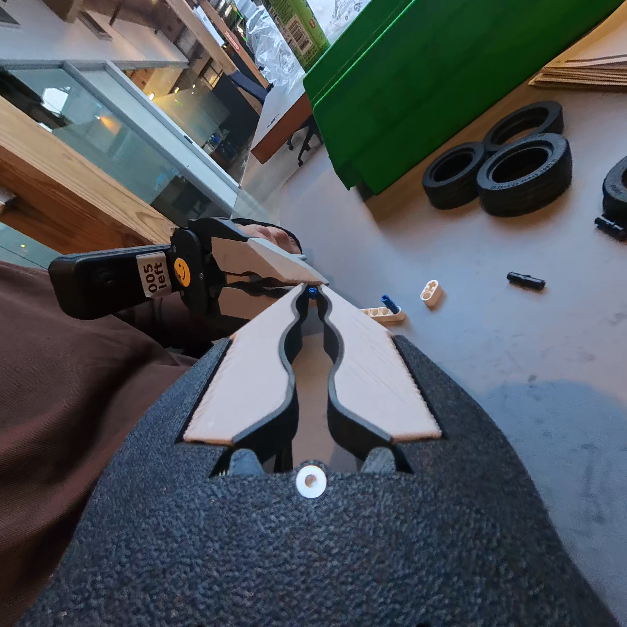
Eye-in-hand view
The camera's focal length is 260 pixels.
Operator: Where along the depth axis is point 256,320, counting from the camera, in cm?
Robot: 10.5 cm
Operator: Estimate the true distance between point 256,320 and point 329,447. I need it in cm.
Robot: 10.5 cm
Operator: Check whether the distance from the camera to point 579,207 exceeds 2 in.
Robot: Yes
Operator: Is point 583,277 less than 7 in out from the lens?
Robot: Yes
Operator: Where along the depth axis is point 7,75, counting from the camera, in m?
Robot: 2.472 m
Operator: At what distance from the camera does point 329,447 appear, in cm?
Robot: 16.4 cm
